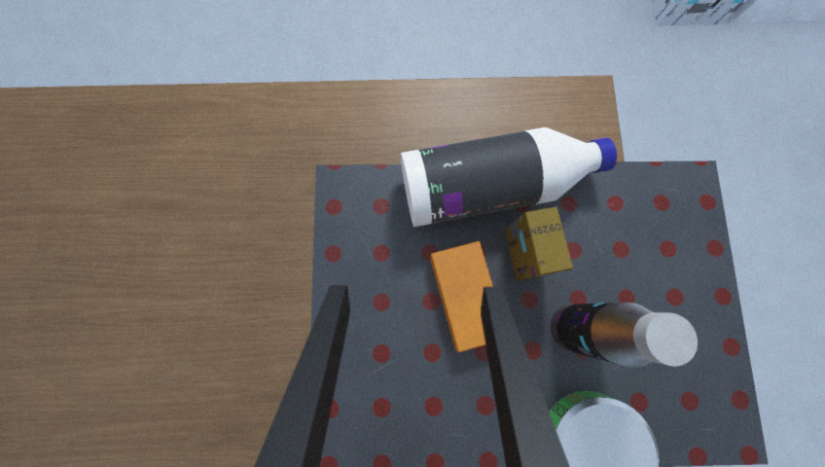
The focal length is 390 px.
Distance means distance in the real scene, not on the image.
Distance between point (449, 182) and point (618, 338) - 0.16 m
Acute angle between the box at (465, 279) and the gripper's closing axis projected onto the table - 74 deg
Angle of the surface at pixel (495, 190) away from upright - 50 deg
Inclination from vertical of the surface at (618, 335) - 18 deg
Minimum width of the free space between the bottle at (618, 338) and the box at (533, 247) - 0.03 m
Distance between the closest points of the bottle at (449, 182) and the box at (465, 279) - 0.02 m
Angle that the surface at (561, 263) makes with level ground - 0 deg
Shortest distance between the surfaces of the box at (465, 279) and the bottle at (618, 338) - 0.05 m
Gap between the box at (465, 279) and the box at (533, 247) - 0.03 m
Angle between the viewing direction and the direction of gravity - 11 deg
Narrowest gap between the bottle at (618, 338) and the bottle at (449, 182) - 0.09 m
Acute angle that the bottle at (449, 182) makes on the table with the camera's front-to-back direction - 75 deg
